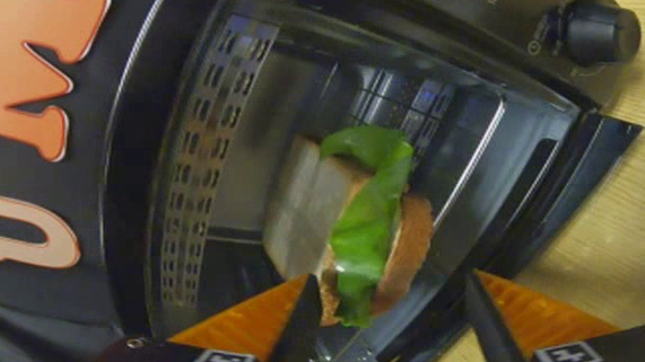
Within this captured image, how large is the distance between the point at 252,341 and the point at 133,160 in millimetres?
68

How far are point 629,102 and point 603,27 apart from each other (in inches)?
2.81

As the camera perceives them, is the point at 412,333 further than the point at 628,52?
Yes

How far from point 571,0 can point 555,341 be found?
0.130 meters

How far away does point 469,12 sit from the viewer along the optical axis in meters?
0.089

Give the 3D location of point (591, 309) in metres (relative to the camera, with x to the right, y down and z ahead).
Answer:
(0.129, 0.079, 0.139)

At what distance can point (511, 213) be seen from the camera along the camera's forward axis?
0.517 feet

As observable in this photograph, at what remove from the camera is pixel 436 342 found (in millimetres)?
195

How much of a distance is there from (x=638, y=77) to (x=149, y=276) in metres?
0.242

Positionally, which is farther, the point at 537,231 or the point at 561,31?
the point at 537,231

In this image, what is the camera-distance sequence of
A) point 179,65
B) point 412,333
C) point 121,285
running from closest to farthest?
point 179,65, point 121,285, point 412,333

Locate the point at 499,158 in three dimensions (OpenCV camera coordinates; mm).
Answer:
(87, -12, 167)

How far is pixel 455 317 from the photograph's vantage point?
185mm

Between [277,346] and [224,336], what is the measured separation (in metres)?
0.017

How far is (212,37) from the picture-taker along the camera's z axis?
0.292 ft

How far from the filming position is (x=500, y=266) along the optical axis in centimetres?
16.9

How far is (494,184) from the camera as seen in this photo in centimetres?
16.9

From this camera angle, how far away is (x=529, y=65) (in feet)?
0.347

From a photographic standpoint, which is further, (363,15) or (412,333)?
(412,333)

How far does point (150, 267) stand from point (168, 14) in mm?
99

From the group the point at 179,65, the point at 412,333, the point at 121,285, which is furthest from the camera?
the point at 412,333

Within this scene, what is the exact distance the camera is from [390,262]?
15.2cm

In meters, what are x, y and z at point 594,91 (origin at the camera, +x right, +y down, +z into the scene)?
(0.111, -0.041, 0.118)
